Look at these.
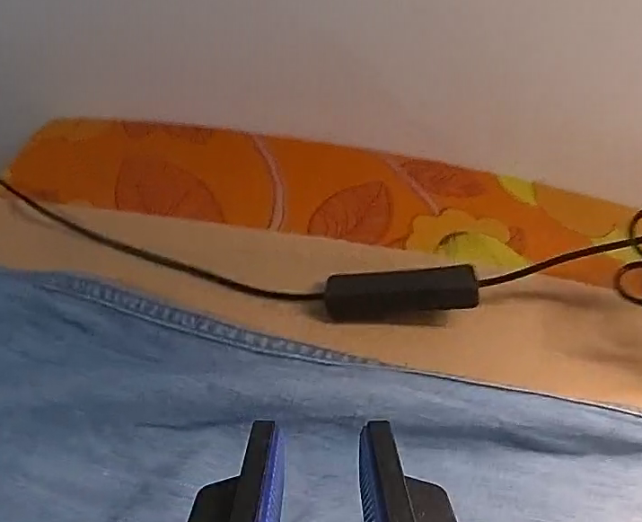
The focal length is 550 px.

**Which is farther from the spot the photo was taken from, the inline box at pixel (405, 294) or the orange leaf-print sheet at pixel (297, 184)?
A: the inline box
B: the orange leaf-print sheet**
B

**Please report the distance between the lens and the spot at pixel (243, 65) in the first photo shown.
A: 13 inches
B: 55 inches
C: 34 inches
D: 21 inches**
A

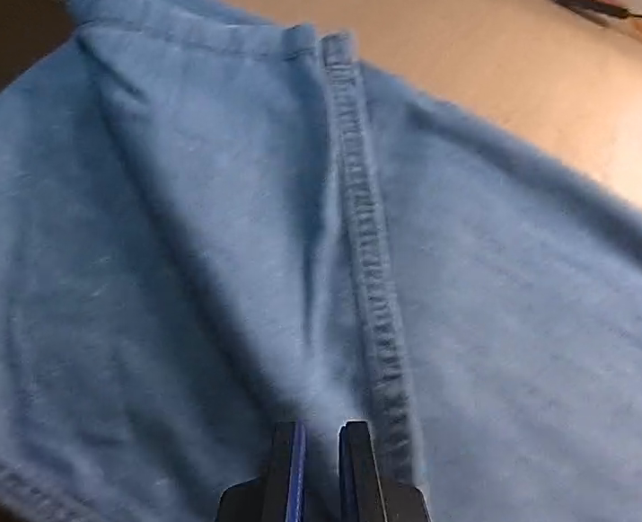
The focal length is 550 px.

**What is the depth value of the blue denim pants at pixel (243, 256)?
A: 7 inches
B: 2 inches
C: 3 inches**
A

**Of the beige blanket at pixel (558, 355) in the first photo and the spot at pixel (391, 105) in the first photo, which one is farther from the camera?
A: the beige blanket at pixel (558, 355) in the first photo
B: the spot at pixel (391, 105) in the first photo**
B

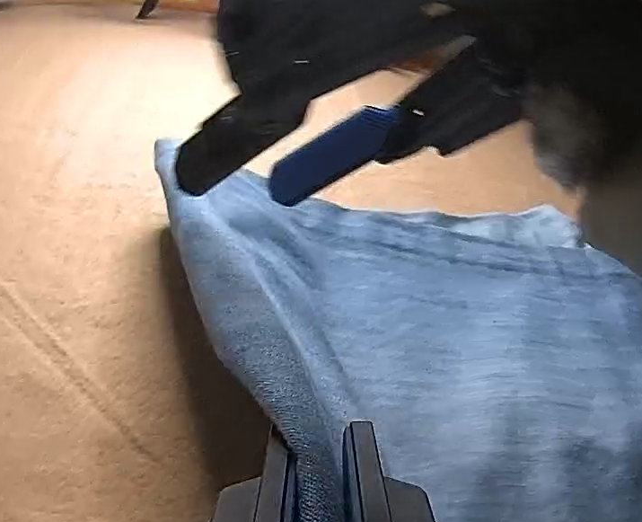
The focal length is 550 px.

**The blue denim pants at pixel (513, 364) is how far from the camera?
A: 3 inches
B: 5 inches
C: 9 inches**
C

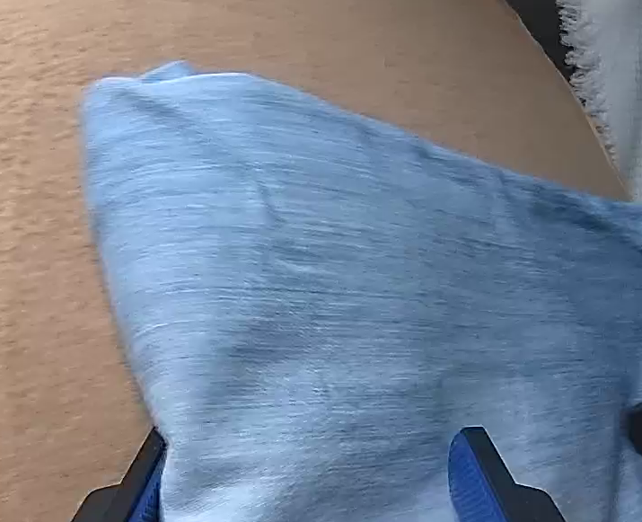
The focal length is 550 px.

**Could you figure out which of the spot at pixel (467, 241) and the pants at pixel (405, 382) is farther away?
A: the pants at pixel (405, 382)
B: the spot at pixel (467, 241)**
B

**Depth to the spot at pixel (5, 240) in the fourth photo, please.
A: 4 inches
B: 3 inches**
A

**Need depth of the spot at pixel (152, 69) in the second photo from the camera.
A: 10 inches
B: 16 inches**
A

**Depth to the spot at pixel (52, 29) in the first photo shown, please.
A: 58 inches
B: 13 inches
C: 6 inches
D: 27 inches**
B

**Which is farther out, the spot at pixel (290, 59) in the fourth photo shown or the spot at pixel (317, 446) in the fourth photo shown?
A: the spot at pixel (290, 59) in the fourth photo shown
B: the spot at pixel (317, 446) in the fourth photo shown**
A

